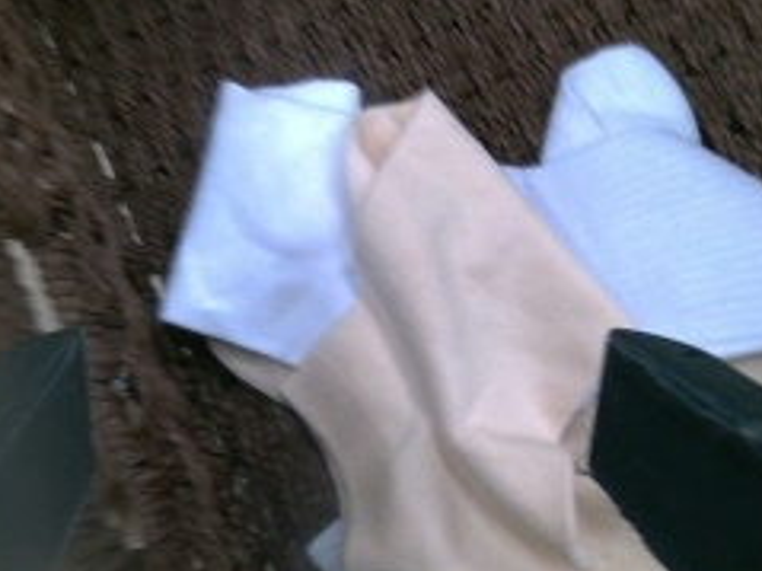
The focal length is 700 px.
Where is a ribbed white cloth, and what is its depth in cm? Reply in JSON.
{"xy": [706, 244], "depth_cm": 17.7}
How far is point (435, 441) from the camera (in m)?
0.182
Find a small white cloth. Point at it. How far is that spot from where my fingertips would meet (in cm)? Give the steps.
Where the fingertips would meet: at (334, 365), depth ≈ 11.2 cm
Small white cloth: at (275, 231), depth ≈ 20.5 cm
Forward = object depth - fingertip depth = 20.5 - 11.2 = 9.3 cm
Right of the fingertips ≈ -1.0 cm
Down from the fingertips ≈ -3.4 cm
Distance = √(forward² + right² + down²) = √(9.3² + (-1.0)² + (-3.4)²) = 10.0 cm
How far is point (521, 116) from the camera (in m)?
0.222
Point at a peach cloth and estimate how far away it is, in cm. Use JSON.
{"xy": [467, 422], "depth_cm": 17.3}
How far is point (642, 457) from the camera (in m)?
0.086
